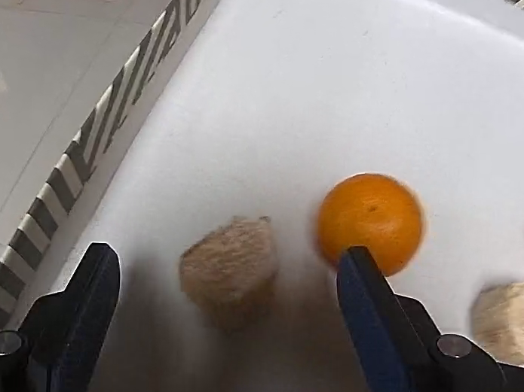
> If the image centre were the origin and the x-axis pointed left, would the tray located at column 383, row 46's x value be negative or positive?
negative
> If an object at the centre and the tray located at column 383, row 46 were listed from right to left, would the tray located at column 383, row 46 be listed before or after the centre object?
before
